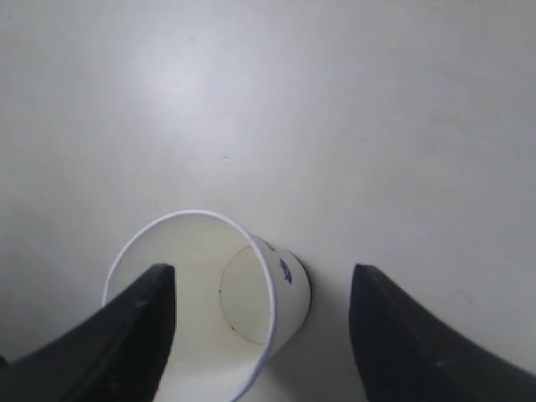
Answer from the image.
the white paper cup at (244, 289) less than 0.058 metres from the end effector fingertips no
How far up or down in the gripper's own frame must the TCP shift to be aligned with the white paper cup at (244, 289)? down: 0.064 metres
